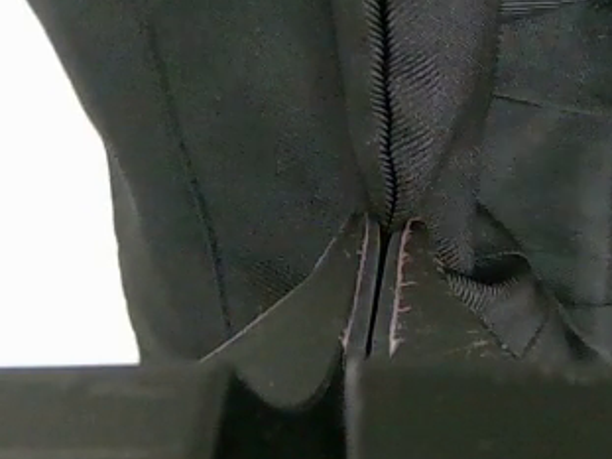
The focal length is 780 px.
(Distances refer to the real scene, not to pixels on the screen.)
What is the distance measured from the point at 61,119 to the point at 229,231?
49mm

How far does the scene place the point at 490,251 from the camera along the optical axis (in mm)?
208

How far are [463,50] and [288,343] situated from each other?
8.0 centimetres

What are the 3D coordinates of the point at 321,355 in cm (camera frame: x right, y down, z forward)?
(0.2, 1.3, 8.5)

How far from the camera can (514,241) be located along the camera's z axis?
0.211m

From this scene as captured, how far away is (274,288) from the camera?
0.580 ft

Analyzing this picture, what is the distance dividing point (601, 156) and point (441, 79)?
7.3cm

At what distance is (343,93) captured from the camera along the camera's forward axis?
146mm

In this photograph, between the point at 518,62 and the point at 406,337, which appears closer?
the point at 406,337

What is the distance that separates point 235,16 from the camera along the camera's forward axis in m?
0.150

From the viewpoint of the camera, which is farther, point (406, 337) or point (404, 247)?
point (404, 247)

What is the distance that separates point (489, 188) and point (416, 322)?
11.6cm

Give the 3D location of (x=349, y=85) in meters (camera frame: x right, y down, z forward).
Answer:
(0.008, -0.027, 0.143)

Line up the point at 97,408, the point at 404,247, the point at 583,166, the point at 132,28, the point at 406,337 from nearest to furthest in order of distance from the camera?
the point at 97,408 → the point at 406,337 → the point at 404,247 → the point at 132,28 → the point at 583,166

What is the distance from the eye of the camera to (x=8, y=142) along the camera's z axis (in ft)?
0.620

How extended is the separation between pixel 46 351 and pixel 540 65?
15.0 centimetres

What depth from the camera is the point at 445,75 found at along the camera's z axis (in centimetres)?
14.3

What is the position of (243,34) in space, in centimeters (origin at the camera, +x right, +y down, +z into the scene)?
(-1.2, -3.8, 15.2)

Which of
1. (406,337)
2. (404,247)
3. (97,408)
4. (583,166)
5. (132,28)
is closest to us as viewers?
(97,408)

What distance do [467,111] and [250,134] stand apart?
4.5 cm

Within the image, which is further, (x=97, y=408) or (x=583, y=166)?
(x=583, y=166)

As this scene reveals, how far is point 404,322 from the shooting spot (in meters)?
0.093

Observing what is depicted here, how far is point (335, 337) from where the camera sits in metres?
0.090
